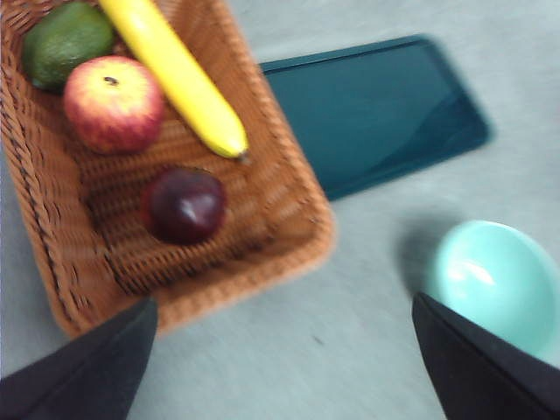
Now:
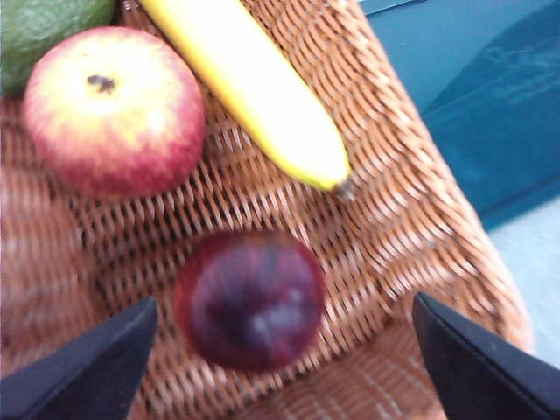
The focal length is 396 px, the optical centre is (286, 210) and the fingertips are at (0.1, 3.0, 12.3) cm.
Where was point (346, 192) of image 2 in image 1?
[245, 158]
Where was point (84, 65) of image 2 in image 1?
[102, 71]
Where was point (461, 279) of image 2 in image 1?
[305, 205]
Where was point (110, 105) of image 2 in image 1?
[115, 91]
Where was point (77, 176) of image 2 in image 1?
[92, 128]
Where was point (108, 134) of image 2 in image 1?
[113, 105]
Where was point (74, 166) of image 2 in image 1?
[92, 121]
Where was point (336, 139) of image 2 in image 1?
[241, 129]
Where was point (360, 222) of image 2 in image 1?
[257, 182]
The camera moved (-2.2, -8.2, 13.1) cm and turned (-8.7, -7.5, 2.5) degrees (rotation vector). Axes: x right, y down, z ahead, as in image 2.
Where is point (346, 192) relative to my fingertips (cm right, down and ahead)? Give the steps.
In image 1: (245, 158)
Lens distortion: small
Without the rotation = (245, 158) rotated by (8.7, 7.5, -2.5) degrees = (293, 96)
Disparity in y = 96 - 192 = -96 px
Pixels from centre = 96 - 210 = -114 px
Depth = (focal length * move down - pixels from centre * move ahead) / disparity = (396 * (-8.2) - (-114) * 13.1) / (-96) = (-3247.2 - (-1493.4)) / (-96) = -1753.8 / (-96) = 18.3 cm
Right of the camera = (x - centre x) * depth / focal length = (346 - 286) * 18.3 / 396 = 2.8 cm
Down from the camera = (y - centre y) * depth / focal length = (192 - 210) * 18.3 / 396 = -0.8 cm
From the fingertips = (right, down, depth) - fingertips = (2.8, -0.8, 18.3) - (0.1, 3.0, 12.3) = (2.7, -3.8, 6.0) cm
Between the fingers? no
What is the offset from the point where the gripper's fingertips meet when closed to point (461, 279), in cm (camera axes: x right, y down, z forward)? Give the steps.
In image 1: (305, 205)
Lens distortion: small
Without the rotation = (305, 205) rotated by (8.7, 7.5, -2.5) degrees = (357, 142)
Disparity in y = 142 - 279 = -137 px
Pixels from centre = 142 - 210 = -68 px
Depth = (focal length * move down - pixels from centre * move ahead) / disparity = (396 * (-8.2) - (-68) * 13.1) / (-137) = (-3247.2 - (-890.8)) / (-137) = -2356.4 / (-137) = 17.2 cm
Right of the camera = (x - centre x) * depth / focal length = (461 - 286) * 17.2 / 396 = 7.6 cm
Down from the camera = (y - centre y) * depth / focal length = (279 - 210) * 17.2 / 396 = 3.0 cm
From the fingertips = (right, down, depth) - fingertips = (7.6, 3.0, 17.2) - (0.1, 3.0, 12.3) = (7.5, 0.0, 4.9) cm
Between the fingers? no
